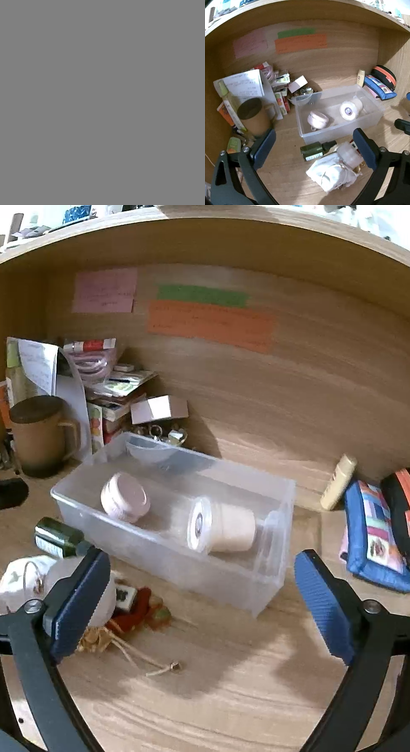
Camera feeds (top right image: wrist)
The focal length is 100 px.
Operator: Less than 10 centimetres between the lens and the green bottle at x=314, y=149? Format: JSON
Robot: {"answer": false}
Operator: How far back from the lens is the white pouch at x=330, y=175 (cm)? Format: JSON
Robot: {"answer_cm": 14.3}
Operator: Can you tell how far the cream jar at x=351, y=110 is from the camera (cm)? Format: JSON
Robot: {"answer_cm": 28.0}
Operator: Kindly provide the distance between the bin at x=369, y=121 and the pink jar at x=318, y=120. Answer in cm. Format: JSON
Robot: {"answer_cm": 16.1}
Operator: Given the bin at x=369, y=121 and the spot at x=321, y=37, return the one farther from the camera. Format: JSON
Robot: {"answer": "spot at x=321, y=37"}
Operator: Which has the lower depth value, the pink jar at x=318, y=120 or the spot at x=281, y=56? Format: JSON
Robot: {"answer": "pink jar at x=318, y=120"}
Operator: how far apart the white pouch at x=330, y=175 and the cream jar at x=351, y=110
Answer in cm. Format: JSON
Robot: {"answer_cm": 20.2}
